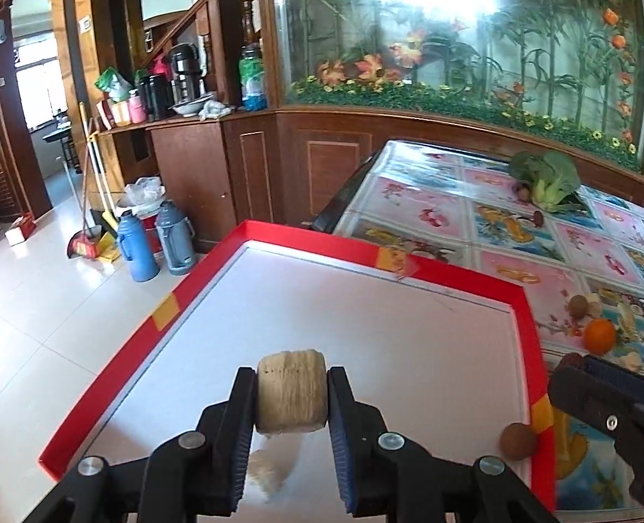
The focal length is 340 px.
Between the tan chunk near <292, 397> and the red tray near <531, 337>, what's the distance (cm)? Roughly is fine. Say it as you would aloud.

twenty centimetres

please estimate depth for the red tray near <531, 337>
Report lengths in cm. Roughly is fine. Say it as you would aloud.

twenty-one centimetres

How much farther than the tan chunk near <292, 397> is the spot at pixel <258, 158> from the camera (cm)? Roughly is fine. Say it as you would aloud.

one hundred thirty-six centimetres

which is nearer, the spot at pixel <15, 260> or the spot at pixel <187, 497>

the spot at pixel <187, 497>

